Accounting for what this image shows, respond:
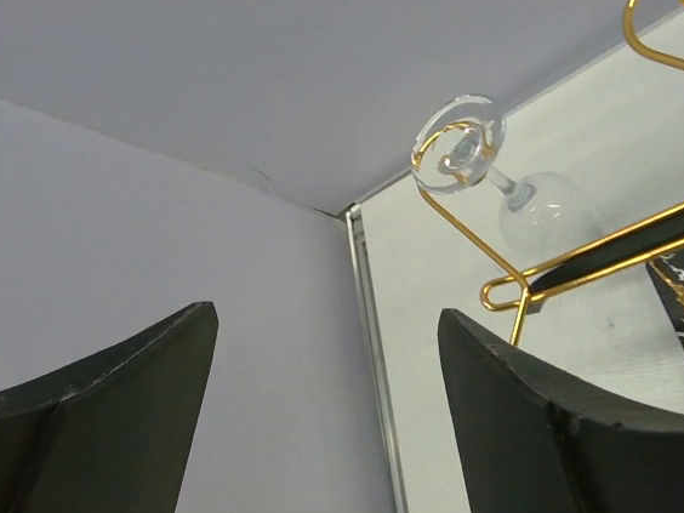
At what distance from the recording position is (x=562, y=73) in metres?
0.560

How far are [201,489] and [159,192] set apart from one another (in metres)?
0.332

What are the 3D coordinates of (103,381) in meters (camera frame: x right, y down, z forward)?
(-0.043, 0.023, 0.085)

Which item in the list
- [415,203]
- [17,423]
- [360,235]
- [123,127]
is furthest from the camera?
[360,235]

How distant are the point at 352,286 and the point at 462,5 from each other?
43.0 centimetres

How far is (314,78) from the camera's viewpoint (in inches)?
20.56

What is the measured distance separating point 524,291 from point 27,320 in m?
0.407

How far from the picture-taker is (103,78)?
0.473 meters

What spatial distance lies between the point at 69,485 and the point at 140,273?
1.534 ft

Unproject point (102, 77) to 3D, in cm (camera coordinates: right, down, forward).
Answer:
(-23.8, -17.8, 47.2)

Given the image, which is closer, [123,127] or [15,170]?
[15,170]

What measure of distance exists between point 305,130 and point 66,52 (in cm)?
26.4

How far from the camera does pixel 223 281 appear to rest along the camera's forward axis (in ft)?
1.916

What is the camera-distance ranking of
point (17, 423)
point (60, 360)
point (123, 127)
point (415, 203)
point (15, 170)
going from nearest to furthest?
point (17, 423)
point (60, 360)
point (15, 170)
point (123, 127)
point (415, 203)

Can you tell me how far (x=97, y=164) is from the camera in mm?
519

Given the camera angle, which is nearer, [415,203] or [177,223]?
[177,223]

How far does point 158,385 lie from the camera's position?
106 millimetres

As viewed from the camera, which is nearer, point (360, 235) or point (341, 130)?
point (341, 130)

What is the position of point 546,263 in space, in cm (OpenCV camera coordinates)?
(11.4, 0.4, 26.5)

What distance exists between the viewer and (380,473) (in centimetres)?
64.9

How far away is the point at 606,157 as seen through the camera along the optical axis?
503 millimetres

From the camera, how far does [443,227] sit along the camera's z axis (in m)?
0.633

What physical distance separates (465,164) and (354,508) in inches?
18.69
